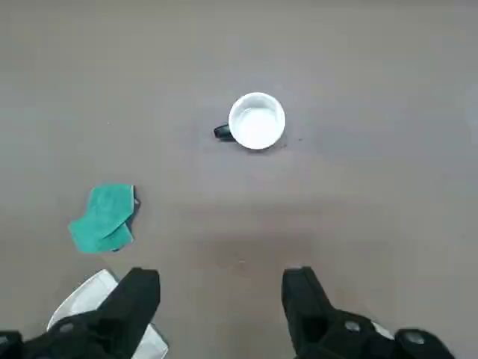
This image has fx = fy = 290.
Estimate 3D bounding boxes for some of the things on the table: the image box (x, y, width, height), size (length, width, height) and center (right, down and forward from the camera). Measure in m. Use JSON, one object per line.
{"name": "green cloth", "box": [69, 184, 65, 69], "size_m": [0.139, 0.108, 0.046], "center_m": [-0.266, 0.075, 0.573]}
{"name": "white mug", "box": [214, 92, 71, 58], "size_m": [0.114, 0.095, 0.071], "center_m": [0.023, -0.108, 0.540]}

